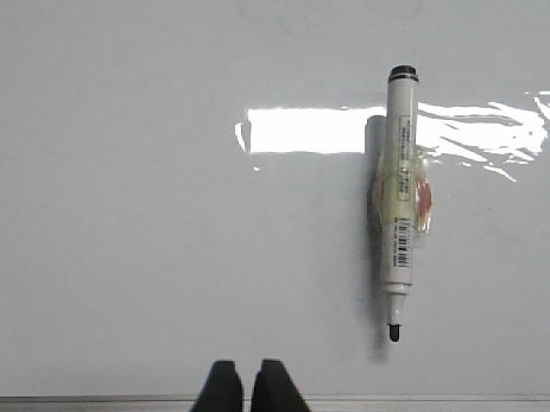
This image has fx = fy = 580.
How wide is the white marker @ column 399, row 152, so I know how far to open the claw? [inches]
0.6 inches
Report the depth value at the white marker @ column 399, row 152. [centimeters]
29.2 centimeters
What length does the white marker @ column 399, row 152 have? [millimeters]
139 millimeters
